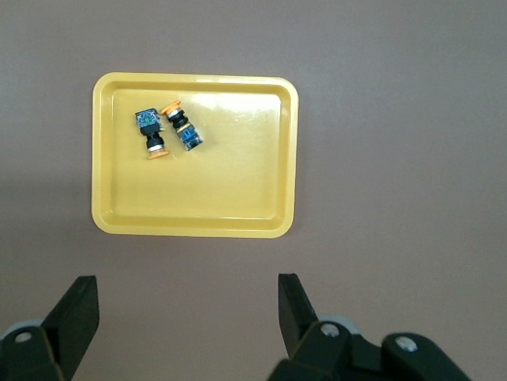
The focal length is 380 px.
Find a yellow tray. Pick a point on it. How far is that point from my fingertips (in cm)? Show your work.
Where the fingertips would meet: at (187, 286), depth ≈ 16.4 cm
Yellow tray: at (231, 186), depth ≈ 64.5 cm
Ahead = object depth − fingertip depth = 64.5 − 16.4 = 48.1 cm
Right of the fingertips ≈ 4.3 cm
Down from the fingertips ≈ 0.5 cm
Distance = √(ahead² + right² + down²) = √(48.1² + 4.3² + 0.5²) = 48.3 cm
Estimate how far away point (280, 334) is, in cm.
65.7
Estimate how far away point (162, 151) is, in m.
0.615
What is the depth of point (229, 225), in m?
0.635
